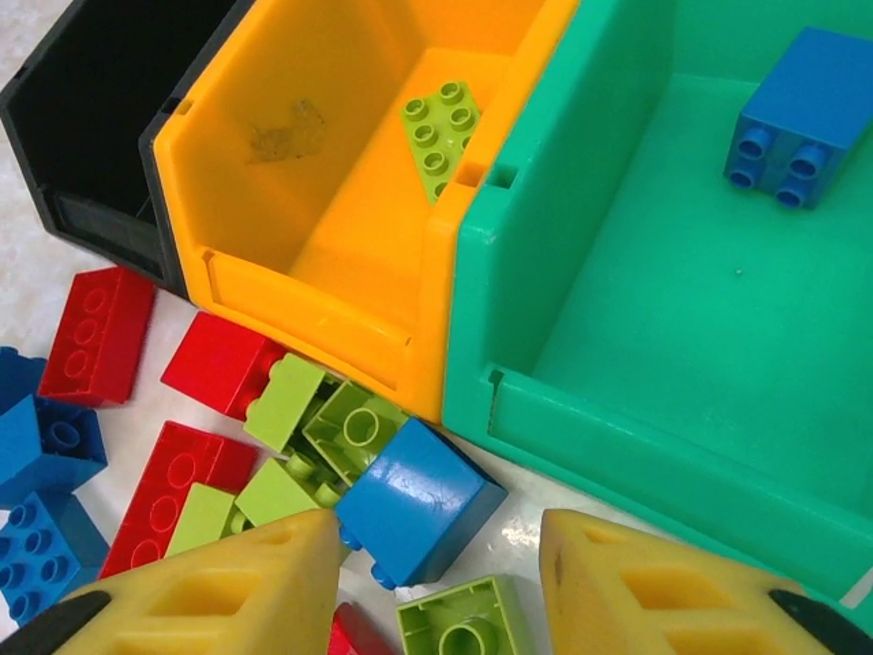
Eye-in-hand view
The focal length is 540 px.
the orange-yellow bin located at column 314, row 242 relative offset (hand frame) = 6 cm left, 0 cm up and 17 cm forward
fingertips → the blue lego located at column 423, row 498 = 7 cm
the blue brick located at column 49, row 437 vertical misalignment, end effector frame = 7 cm down
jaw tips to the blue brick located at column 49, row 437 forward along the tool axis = 12 cm
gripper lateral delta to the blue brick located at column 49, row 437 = 17 cm left
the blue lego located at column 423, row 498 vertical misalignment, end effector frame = 4 cm down
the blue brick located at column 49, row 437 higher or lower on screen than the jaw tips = higher
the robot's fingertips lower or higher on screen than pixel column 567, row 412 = lower
